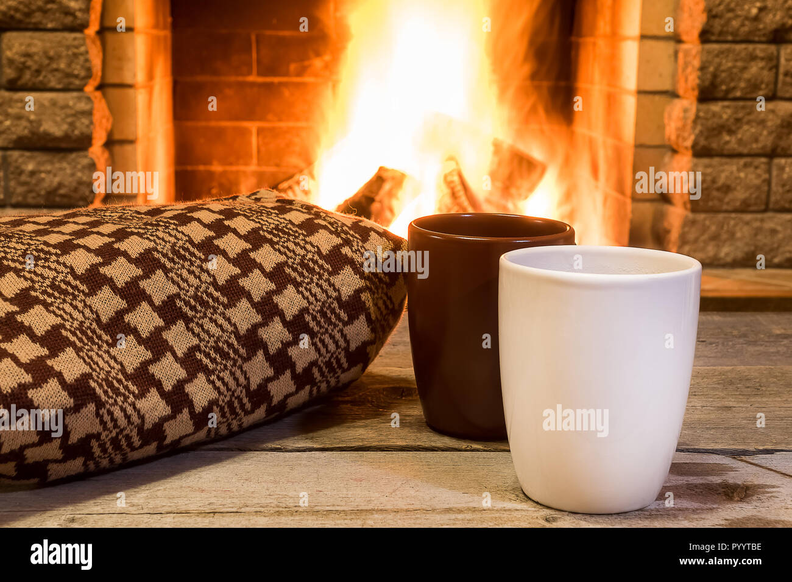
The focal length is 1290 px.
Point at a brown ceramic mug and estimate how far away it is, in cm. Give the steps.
Location: (464, 313)
Opposite edges: (448, 434), (478, 212)
Span in pixels = √((478 - 448)² + (434 - 212)²) = 224 px
Actual span ≈ 10.4 cm
Distance = focal length × actual span / span in pixels = 1290 × 10.4 / 224 = 59.9 cm
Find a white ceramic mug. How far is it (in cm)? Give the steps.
Location: (596, 369)
Opposite edges: (588, 511), (602, 248)
Span in pixels = √((602 - 588)² + (511 - 248)²) = 263 px
Actual span ≈ 10.9 cm
Distance = focal length × actual span / span in pixels = 1290 × 10.9 / 263 = 53.5 cm
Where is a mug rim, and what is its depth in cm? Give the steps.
Location: (601, 276)
Opposite edges: (499, 262), (701, 266)
Span in pixels = √((701 - 499)² + (266 - 262)²) = 202 px
Actual span ≈ 8.2 cm
Distance = focal length × actual span / span in pixels = 1290 × 8.2 / 202 = 52.4 cm
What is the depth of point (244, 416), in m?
0.596
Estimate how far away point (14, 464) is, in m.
0.534
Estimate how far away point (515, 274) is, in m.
0.534
